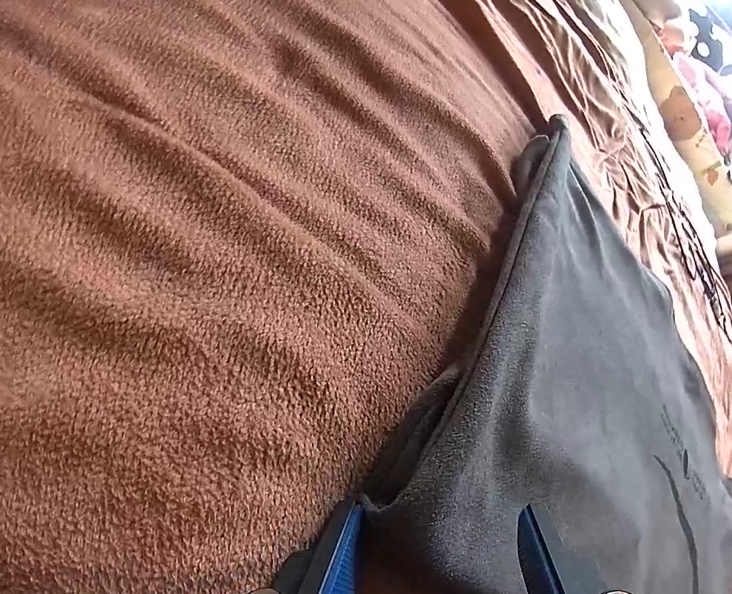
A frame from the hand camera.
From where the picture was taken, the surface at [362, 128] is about 0.18 metres away.
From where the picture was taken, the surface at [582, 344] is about 0.22 metres away.
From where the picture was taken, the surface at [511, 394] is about 0.15 metres away.
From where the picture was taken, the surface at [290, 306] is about 0.12 metres away.
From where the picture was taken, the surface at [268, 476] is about 0.10 metres away.
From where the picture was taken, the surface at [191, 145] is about 0.12 metres away.
